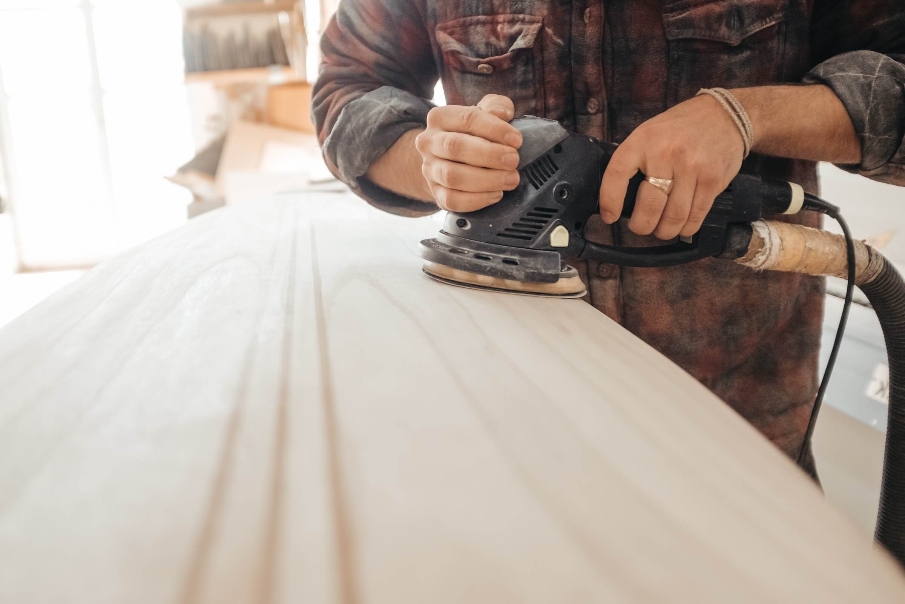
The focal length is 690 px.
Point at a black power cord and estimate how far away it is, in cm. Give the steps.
Position in the image: (850, 291)
Edges: (801, 464), (836, 207)
Size in the image = sqrt((836 - 801)**2 + (464 - 207)**2) = 259 px
Real size ~ 24.5 cm
Distance from the camera = focal length * real size / size in the image = 690 * 24.5 / 259 = 65.3 cm
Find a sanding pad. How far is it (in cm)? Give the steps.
Position in the image: (509, 285)
Edges: (425, 273), (586, 291)
Size in the image = sqrt((586 - 425)**2 + (291 - 273)**2) = 162 px
Real size ~ 14.6 cm
Distance from the camera = focal length * real size / size in the image = 690 * 14.6 / 162 = 62.2 cm
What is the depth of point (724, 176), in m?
0.594
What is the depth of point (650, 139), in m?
0.584
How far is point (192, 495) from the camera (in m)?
0.330
